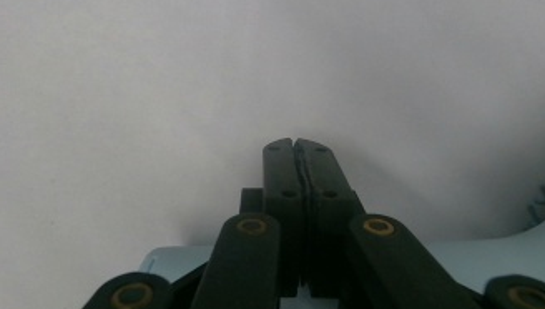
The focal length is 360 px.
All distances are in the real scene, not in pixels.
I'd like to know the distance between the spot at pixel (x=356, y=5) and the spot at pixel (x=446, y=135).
2.0 in.
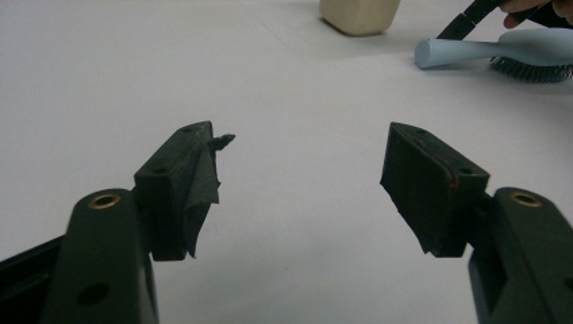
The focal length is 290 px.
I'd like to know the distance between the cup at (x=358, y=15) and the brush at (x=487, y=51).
6.0 in.
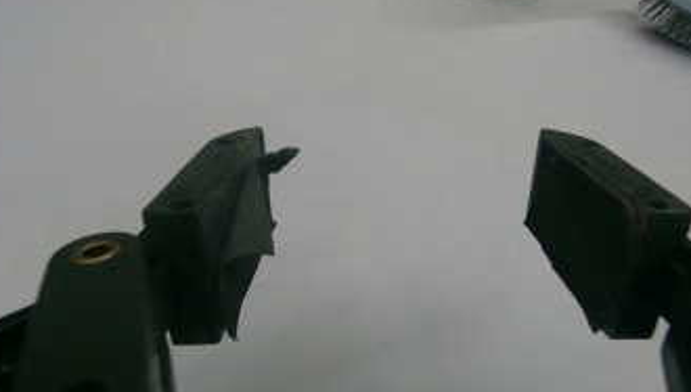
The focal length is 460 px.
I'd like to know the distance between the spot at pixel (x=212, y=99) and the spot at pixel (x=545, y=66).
8.3 in.
